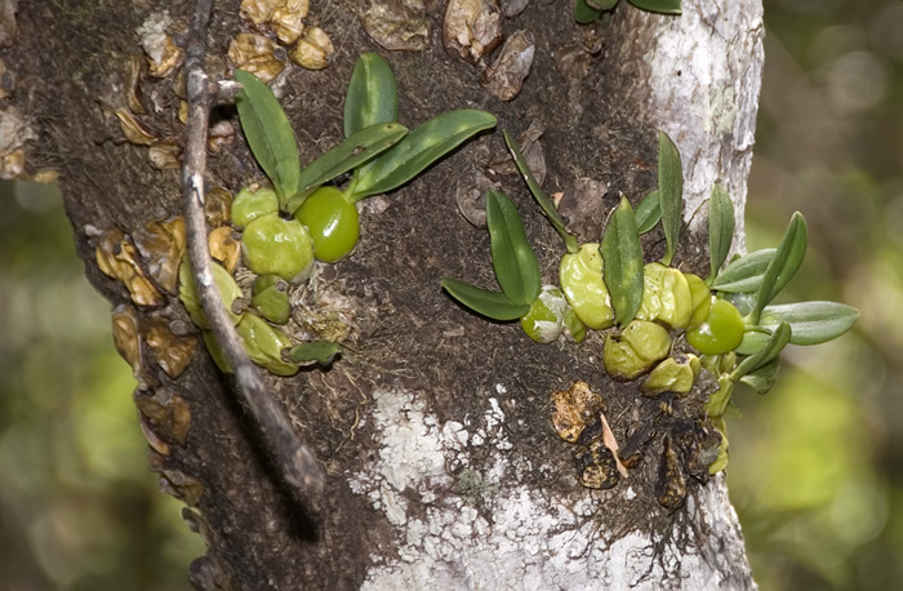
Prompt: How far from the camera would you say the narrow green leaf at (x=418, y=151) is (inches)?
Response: 13.4 inches.

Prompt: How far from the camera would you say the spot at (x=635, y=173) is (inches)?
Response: 14.4 inches.

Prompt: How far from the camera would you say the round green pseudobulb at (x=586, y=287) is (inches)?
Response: 13.8 inches.

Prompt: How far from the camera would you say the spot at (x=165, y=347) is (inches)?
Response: 14.0 inches.

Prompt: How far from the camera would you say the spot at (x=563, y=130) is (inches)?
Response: 14.4 inches.

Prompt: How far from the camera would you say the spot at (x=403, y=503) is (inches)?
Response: 13.3 inches.

